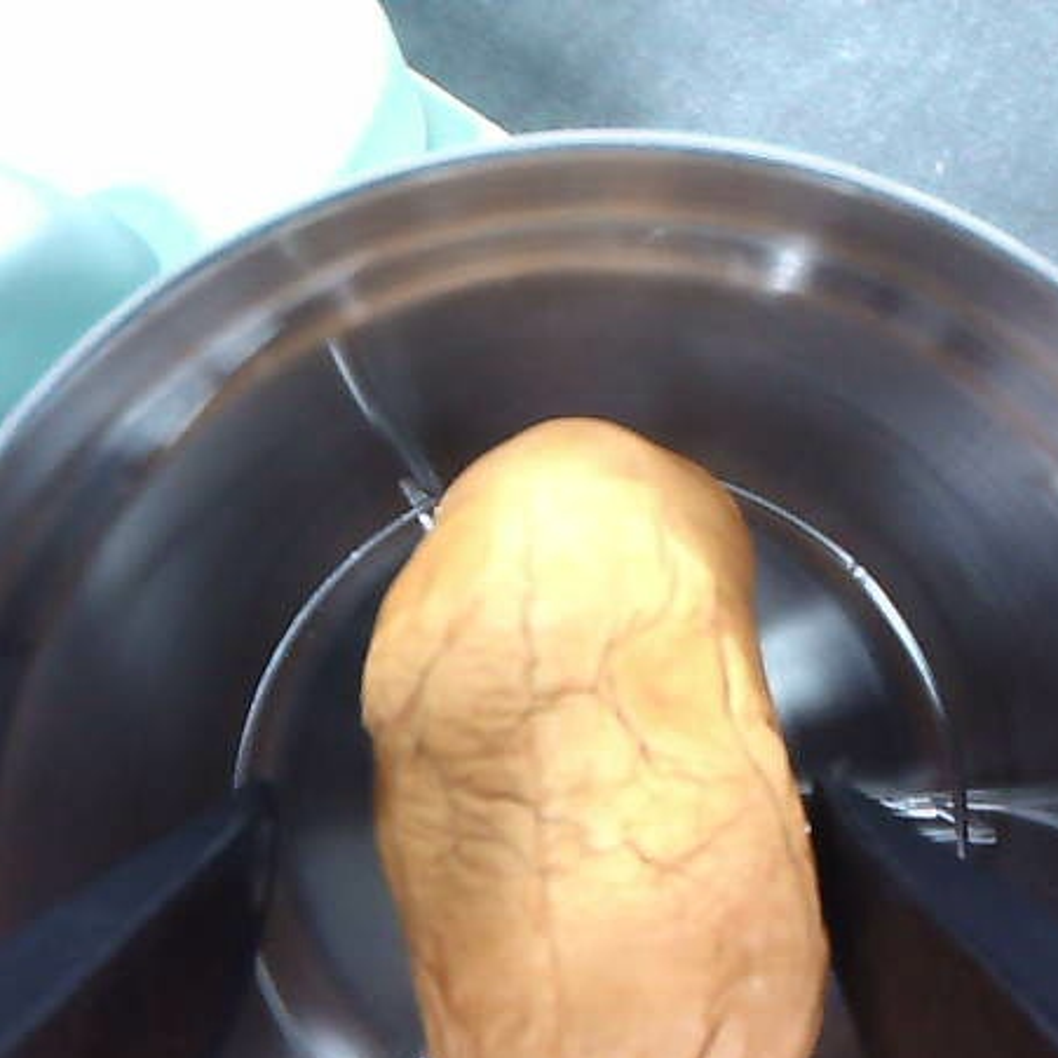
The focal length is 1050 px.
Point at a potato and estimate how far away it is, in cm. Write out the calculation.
Location: (594, 833)
Edges: (378, 828), (783, 748)
Size in pixels = √((783 - 378)² + (828 - 748)²) = 413 px
True size ≈ 3.9 cm
Depth = focal length · true size / size in pixels = 1050 · 3.9 / 413 = 9.9 cm
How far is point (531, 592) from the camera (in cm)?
9.8
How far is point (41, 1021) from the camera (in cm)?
7.5
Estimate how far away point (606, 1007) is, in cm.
9.2
